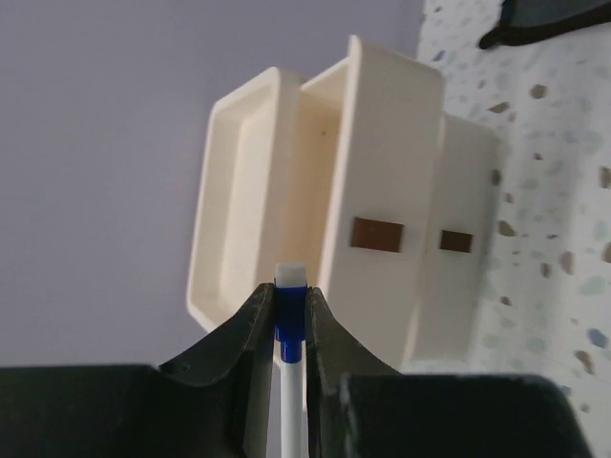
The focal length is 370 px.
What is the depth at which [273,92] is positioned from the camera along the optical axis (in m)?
0.33

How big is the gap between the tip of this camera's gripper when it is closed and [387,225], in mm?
124

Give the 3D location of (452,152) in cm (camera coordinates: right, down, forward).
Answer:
(14.8, -8.4, 39.0)

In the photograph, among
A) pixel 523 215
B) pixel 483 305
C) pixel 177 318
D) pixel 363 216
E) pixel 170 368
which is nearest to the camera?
pixel 170 368

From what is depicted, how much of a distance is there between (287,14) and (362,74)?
1.120 ft

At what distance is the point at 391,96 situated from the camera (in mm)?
256

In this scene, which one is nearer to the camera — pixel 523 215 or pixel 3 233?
pixel 523 215

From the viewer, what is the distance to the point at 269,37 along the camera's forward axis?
20.01 inches

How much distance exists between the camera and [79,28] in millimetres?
424

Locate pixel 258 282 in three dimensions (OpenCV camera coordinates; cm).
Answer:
(-4.6, 4.4, 32.4)

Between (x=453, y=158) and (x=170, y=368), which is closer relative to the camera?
(x=170, y=368)

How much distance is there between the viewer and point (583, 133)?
32.5 cm

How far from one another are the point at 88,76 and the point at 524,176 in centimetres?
49.8

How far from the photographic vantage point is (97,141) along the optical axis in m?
0.44

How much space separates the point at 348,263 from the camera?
253 millimetres

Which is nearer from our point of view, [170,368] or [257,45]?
[170,368]

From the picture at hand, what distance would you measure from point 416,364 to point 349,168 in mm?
339

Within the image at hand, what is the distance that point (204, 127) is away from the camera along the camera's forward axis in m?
0.49

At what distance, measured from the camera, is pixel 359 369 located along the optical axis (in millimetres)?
73

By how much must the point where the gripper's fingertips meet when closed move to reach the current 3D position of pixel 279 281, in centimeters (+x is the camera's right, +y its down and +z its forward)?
(-0.4, -0.5, -0.5)

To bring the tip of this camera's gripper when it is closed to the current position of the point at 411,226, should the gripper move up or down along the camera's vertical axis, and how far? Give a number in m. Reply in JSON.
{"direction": "up", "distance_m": 0.028}

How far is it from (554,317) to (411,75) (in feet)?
0.81

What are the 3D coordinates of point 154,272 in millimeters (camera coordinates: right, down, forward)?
(-204, 52, 481)

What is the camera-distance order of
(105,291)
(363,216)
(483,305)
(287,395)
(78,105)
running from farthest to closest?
(105,291)
(78,105)
(483,305)
(363,216)
(287,395)

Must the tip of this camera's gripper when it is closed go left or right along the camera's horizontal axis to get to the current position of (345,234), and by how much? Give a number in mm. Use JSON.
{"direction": "right", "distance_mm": 31}

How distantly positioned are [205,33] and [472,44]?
33.7 centimetres

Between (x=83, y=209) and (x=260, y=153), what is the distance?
235 mm
